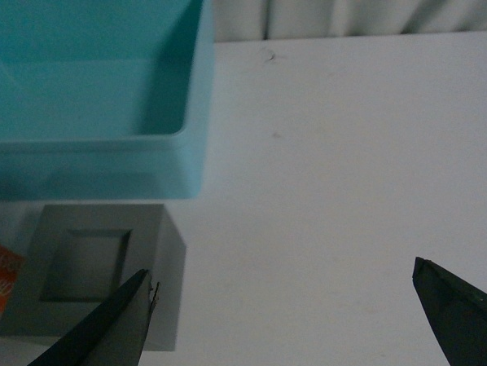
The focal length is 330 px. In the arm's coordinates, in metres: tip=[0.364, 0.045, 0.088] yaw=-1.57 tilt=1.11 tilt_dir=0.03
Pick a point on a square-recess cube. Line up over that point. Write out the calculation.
Square-recess cube: pixel (150, 244)
Spot straight below the gripper: (266, 357)
Error right in the picture ≈ -0.077 m
Error up in the picture ≈ 0.058 m
Picture right, in the arm's axes = (cos(yaw), sin(yaw)) = (cos(-1.57), sin(-1.57)) = (0.001, -1.000)
Picture up, in the arm's axes = (-sin(yaw), cos(yaw)) = (1.000, 0.001)
Move = error right × picture right + error up × picture up = -0.077 × (0.001, -1.000) + 0.058 × (1.000, 0.001) = (0.058, 0.077) m
Goal = tip + move = (0.364, 0.045) + (0.058, 0.077) = (0.422, 0.122) m
Length of the move = √(0.058² + 0.077²) = 0.096 m
Lined up before moving (within 0.02 m)? 0.096 ≥ 0.02, so no
